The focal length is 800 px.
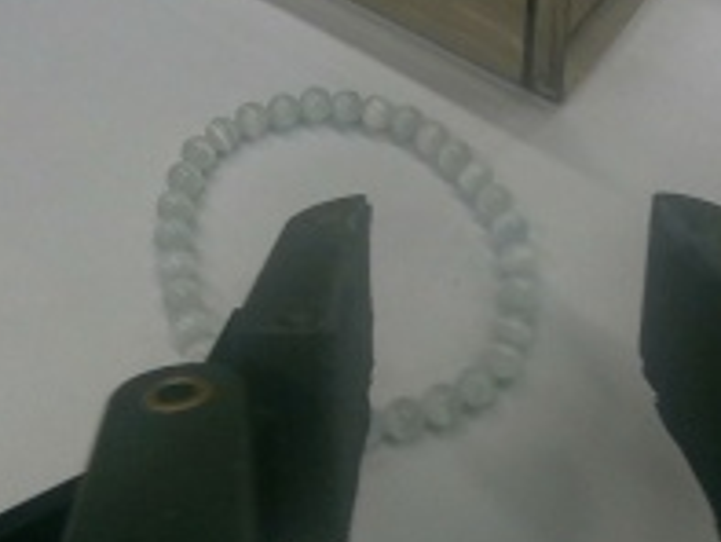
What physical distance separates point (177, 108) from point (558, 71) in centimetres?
6.9

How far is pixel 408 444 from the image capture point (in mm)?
116

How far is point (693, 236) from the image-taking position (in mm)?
85

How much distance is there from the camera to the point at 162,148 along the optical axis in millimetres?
147

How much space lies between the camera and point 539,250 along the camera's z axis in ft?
0.419

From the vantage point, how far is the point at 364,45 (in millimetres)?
153

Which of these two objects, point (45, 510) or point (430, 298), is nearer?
point (45, 510)

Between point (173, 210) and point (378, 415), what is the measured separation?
5.0cm

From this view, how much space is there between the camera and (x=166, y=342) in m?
0.129

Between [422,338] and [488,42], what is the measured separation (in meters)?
0.054

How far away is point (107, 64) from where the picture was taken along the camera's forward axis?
158 millimetres

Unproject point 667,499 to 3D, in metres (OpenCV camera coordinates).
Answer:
(0.043, 0.032, 0.107)

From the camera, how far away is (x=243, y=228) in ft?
0.448

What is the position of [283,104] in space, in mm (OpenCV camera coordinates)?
(-13, -30, 144)

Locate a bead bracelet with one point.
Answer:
(225, 140)

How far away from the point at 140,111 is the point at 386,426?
7.7 cm

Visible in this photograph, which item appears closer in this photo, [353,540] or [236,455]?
[236,455]

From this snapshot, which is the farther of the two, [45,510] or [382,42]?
[382,42]
